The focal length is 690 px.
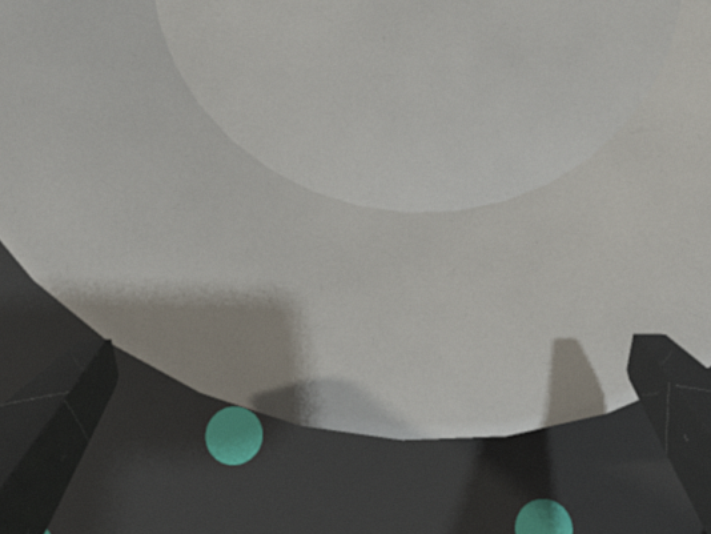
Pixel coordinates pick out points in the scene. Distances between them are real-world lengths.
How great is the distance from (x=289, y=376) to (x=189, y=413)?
33 mm

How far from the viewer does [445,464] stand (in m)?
0.151

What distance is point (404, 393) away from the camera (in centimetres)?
13.2

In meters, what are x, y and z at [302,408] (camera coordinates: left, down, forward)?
(0.010, 0.026, 0.129)

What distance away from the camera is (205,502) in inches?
5.93

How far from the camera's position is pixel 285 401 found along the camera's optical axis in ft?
0.425

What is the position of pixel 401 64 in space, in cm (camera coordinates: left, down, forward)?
(-1.1, -4.7, 15.9)

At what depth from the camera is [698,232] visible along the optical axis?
0.142m

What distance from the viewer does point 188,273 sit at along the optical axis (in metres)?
0.141

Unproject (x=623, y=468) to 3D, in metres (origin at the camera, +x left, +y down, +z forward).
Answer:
(-0.059, 0.044, 0.150)

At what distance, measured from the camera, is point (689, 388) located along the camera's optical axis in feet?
0.313

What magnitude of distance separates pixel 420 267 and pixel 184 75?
0.070m

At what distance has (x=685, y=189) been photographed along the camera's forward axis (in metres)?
0.147

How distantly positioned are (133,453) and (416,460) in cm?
6.1

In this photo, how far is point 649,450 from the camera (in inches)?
5.93
